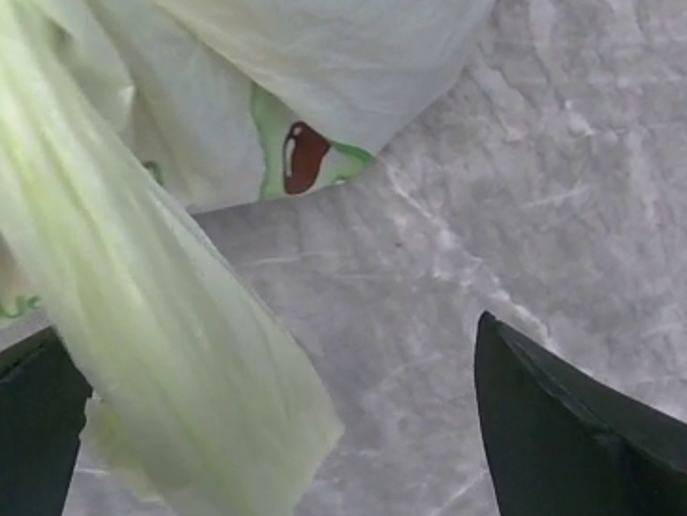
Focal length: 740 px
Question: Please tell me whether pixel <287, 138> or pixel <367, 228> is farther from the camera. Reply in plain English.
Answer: Farther: pixel <367, 228>

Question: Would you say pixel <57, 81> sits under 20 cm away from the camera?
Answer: Yes.

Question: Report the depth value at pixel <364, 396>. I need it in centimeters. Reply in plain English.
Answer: The depth is 30.1 cm.

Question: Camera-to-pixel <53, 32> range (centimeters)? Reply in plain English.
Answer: Roughly 11.7 cm.

